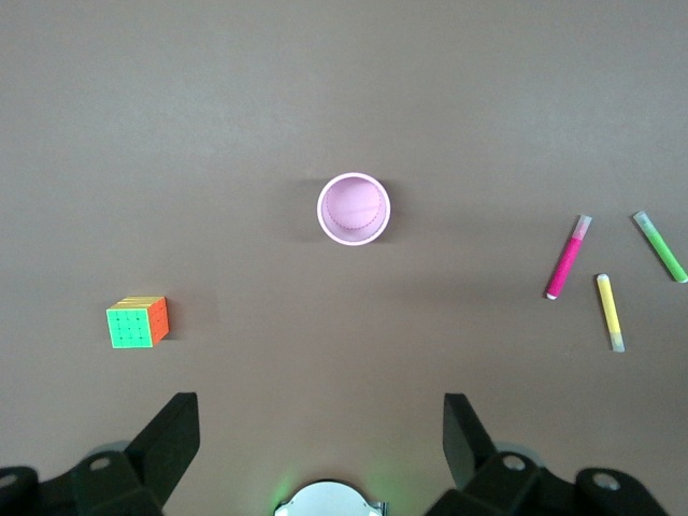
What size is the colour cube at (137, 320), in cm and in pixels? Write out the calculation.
True span ≈ 7.6 cm
Edges: (137, 297), (137, 347)
Span in the image = 347 - 297 = 50 px
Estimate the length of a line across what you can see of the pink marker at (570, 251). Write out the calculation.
True span ≈ 13.3 cm
Edges: (550, 299), (586, 216)
Span in the image = sqrt((586 - 550)^2 + (299 - 216)^2) = 90 px
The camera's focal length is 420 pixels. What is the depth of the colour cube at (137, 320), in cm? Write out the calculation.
Depth = focal length * true span / span in the image = 420 * 7.6 / 50 = 63.8 cm
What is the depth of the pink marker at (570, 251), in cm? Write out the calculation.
Depth = focal length * true span / span in the image = 420 * 13.3 / 90 = 62.1 cm
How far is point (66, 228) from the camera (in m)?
0.619
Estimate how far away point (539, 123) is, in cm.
58.3
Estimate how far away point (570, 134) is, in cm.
58.6
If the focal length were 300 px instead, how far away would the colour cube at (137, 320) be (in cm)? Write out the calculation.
Depth = focal length * true span / span in the image = 300 * 7.6 / 50 = 45.6 cm
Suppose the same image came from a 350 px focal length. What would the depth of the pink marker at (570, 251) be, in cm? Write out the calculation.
Depth = focal length * true span / span in the image = 350 * 13.3 / 90 = 51.7 cm
